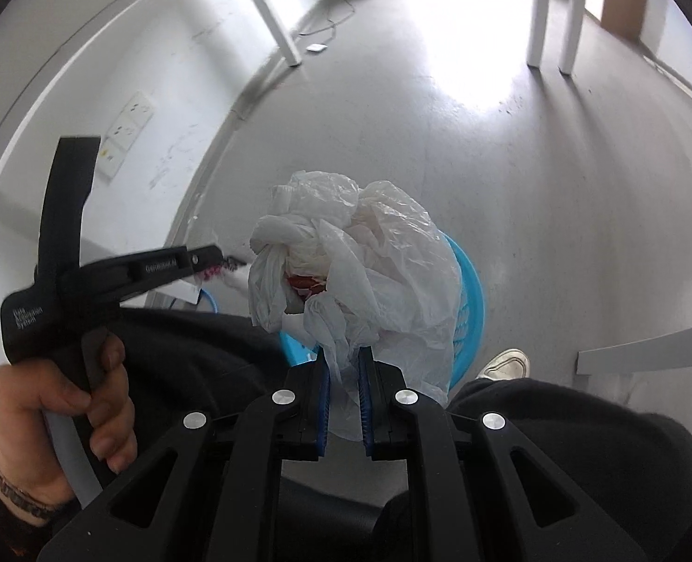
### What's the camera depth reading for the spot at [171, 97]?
About 608 millimeters.

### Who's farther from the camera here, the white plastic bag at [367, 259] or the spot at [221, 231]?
The spot at [221, 231] is further away.

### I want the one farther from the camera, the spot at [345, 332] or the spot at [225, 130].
The spot at [225, 130] is farther.

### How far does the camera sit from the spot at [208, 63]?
Looks like 679 millimeters.

